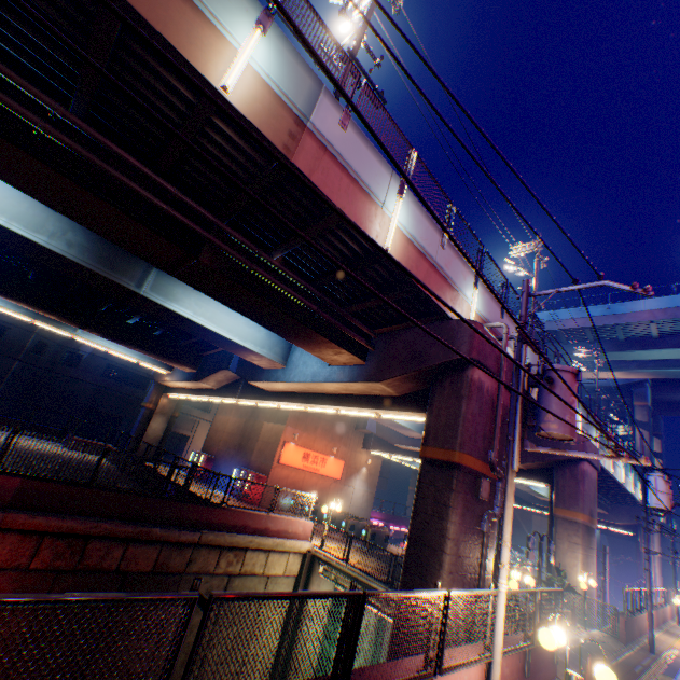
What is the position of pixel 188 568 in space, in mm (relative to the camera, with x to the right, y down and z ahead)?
(-5734, 8634, 13042)

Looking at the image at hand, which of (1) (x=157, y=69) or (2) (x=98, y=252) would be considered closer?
(1) (x=157, y=69)

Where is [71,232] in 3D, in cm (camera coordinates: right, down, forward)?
(-920, -370, 1186)

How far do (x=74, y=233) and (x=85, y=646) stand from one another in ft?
43.5

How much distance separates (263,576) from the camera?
15.2 m

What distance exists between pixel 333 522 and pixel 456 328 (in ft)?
58.2

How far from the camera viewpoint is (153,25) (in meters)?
5.62

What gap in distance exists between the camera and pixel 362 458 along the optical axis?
3175 cm

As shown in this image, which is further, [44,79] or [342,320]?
[342,320]

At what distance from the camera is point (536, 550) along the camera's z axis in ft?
168

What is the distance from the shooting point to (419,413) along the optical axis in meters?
12.7

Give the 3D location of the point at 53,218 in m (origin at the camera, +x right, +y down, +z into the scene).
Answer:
(-9.57, -4.07, 11.55)

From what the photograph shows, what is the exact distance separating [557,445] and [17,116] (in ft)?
83.8

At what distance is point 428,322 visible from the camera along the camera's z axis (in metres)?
12.3

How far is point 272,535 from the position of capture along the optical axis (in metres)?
15.8

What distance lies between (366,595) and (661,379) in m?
58.8

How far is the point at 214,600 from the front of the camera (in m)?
3.23

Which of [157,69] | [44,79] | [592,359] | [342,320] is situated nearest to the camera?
[157,69]

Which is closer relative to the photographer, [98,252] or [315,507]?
[98,252]

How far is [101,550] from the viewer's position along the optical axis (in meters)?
11.3

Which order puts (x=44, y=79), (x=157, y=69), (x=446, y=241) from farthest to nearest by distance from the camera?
(x=446, y=241) → (x=44, y=79) → (x=157, y=69)

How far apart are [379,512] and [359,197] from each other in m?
38.3

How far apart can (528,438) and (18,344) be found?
151ft
